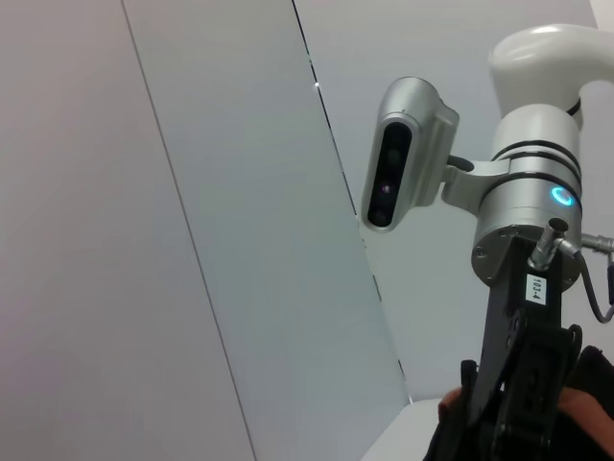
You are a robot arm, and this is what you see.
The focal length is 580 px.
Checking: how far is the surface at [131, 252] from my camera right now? ~0.530 m
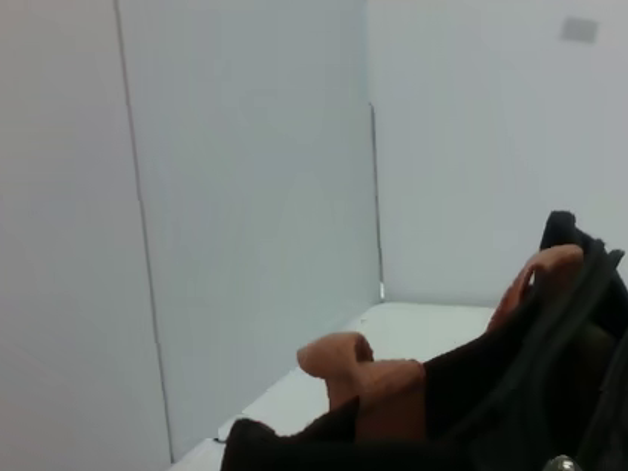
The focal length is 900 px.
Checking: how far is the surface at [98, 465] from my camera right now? ~0.546 m
